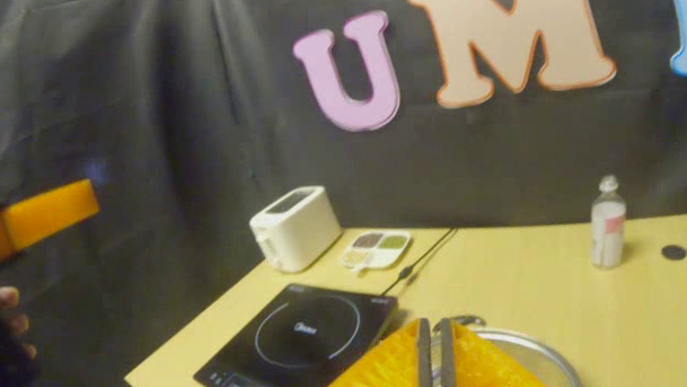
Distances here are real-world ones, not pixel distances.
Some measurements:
the spot at column 444, row 247 ↔ the spot at column 603, row 259 distance: 36.5 cm
the spot at column 465, row 87 distance to camera: 66.4 cm
deeper of the spot at column 418, row 250 and the spot at column 370, row 3: the spot at column 418, row 250
distance camera to the spot at column 603, row 259: 50.8 cm
farther from camera (the spot at column 324, row 54 vs the spot at column 556, row 44): the spot at column 324, row 54
distance from camera to the spot at column 444, row 247: 78.6 cm
